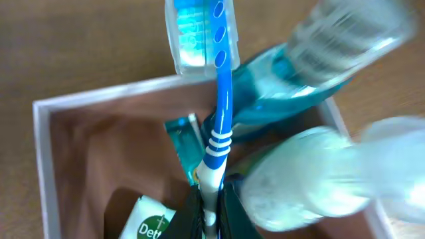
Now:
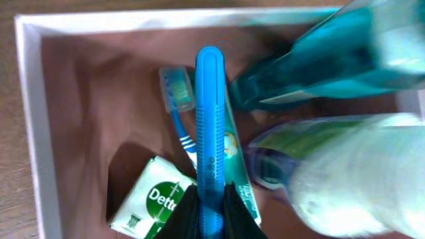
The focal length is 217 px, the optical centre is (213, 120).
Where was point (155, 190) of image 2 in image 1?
[143, 225]
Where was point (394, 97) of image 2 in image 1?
[319, 117]
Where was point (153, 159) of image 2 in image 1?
[140, 197]
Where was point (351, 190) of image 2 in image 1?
[279, 188]
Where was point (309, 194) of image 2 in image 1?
[254, 198]
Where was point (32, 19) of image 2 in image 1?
[45, 102]
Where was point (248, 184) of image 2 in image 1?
hidden
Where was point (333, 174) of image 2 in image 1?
[267, 179]
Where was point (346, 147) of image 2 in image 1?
[274, 158]
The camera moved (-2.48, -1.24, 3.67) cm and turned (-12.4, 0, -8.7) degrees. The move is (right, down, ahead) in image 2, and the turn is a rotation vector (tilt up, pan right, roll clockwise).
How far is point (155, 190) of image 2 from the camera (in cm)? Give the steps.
Match in image 1: (143, 225)
Lens distortion: small
Corrected for the turn = (143, 225) rotated by (12.4, 0, 8.7) degrees = (137, 161)
Parallax in y = 161 - 190 = -29 px
Pixels from centre = 161 - 120 = 41 px
Depth = (focal length × move down - pixels from centre × move ahead) / parallax = (217 × (-1.24) - 41 × 3.67) / (-29) = (-269.08 - 150.47) / (-29) = -419.55 / (-29) = 14.5 cm
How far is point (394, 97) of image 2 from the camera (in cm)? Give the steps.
Match in image 1: (319, 117)
Lens distortion: small
Corrected for the turn = (319, 117) rotated by (12.4, 0, 8.7) degrees = (324, 86)
Parallax in x = 324 - 394 = -70 px
Pixels from centre = 324 - 213 = 111 px
Depth = (focal length × move right - pixels from centre × move ahead) / parallax = (217 × (-2.48) - 111 × 3.67) / (-70) = (-538.16 - 407.37) / (-70) = -945.53 / (-70) = 13.5 cm
